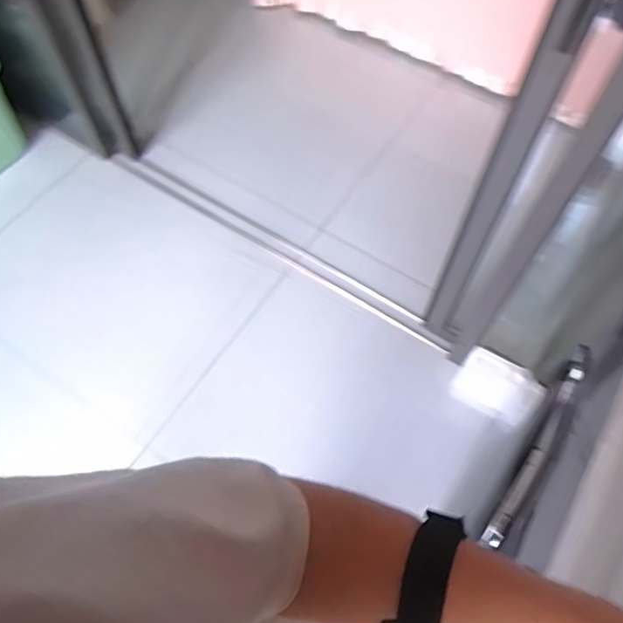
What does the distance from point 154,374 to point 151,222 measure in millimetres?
580

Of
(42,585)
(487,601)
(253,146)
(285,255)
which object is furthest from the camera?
(253,146)

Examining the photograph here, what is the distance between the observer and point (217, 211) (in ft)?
6.13

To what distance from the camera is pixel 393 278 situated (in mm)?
1769

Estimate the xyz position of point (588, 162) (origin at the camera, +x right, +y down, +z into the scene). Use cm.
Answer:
(40.1, -21.5, 79.4)

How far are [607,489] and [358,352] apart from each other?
120.0 centimetres

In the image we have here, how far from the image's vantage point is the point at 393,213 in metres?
1.73

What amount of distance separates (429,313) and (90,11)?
1.42 meters

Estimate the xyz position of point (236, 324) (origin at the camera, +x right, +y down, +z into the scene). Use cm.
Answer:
(-20.6, 3.4, 154.7)

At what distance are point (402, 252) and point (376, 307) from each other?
20.4 centimetres

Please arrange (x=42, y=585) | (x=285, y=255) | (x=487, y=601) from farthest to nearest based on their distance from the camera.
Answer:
1. (x=285, y=255)
2. (x=487, y=601)
3. (x=42, y=585)

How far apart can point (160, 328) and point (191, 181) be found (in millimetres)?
567

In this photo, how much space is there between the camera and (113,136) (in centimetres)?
172.6

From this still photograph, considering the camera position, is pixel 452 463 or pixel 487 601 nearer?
pixel 487 601

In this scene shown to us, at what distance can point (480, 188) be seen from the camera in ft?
3.39

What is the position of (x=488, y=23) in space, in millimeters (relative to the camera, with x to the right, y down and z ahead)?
(570, -928, 1774)

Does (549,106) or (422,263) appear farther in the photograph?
(422,263)

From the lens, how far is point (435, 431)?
5.472ft

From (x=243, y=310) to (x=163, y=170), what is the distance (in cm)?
59.2

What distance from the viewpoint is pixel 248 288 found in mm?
1577

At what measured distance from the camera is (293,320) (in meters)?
1.61

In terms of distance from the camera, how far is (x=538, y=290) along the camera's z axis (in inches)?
56.81
